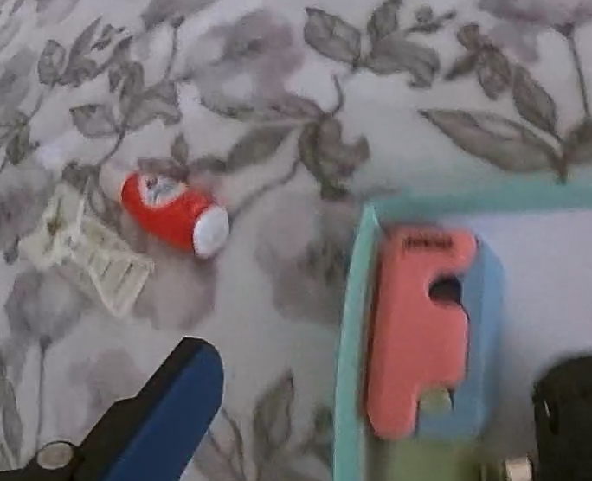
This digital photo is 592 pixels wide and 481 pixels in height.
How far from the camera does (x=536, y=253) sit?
0.591 feet

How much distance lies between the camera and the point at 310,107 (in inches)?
9.50

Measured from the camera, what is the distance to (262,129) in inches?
9.67

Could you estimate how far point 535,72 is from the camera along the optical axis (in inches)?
8.30

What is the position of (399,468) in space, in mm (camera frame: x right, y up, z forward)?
(30, -74, 160)

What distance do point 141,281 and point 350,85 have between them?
0.435ft

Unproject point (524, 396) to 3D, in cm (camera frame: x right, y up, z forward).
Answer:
(7.5, -5.6, 16.5)

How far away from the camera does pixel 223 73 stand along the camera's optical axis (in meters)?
0.269

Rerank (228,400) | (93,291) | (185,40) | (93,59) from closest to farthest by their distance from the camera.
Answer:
1. (228,400)
2. (93,291)
3. (185,40)
4. (93,59)

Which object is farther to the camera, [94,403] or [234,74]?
[234,74]

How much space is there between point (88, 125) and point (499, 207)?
0.766 feet

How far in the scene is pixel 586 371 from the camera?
0.462 feet

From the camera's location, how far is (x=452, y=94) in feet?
0.724

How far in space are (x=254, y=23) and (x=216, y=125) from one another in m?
0.067

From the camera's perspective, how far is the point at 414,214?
181 millimetres

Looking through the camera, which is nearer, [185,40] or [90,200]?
[90,200]

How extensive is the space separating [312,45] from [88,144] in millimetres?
138

